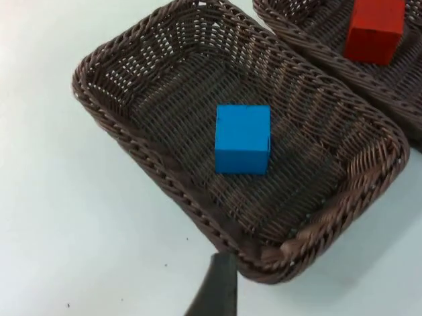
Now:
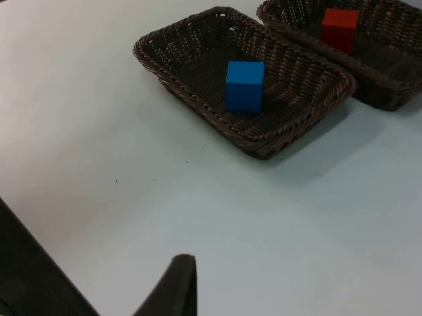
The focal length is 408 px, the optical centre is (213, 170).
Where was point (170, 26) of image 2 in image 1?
[125, 34]
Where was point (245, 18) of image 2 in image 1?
[236, 13]
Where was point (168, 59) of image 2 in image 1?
[128, 82]
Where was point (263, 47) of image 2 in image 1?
[264, 61]
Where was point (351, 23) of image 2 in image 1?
[395, 25]
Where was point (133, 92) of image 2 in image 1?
[81, 135]
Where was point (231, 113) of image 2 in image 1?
[223, 177]
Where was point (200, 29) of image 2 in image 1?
[171, 28]
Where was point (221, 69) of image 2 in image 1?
[204, 92]
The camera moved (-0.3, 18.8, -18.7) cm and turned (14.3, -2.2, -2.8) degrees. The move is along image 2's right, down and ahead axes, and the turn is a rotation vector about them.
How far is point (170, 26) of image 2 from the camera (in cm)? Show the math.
Same point in image 1: (125, 34)
Lens distortion: small
Without the rotation = (125, 34) rotated by (-14.3, 2.2, 2.8) degrees = (149, 138)
Parallax in y = 138 - 26 = 112 px
Pixels from centre = 138 - 170 = -32 px
Depth = (focal length × move down - pixels from centre × move ahead) / parallax = (408 × 18.8 - (-32) × (-18.7)) / 112 = (7670.4 - 598.4) / 112 = 7072 / 112 = 63.1 cm
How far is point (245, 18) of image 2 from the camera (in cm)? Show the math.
Same point in image 1: (236, 13)
Lens distortion: small
Without the rotation = (236, 13) rotated by (-14.3, 2.2, 2.8) degrees = (255, 123)
Parallax in y = 123 - 18 = 105 px
Pixels from centre = 123 - 170 = -47 px
Depth = (focal length × move down - pixels from centre × move ahead) / parallax = (408 × 18.8 - (-47) × (-18.7)) / 105 = (7670.4 - 878.9) / 105 = 6791.5 / 105 = 64.7 cm
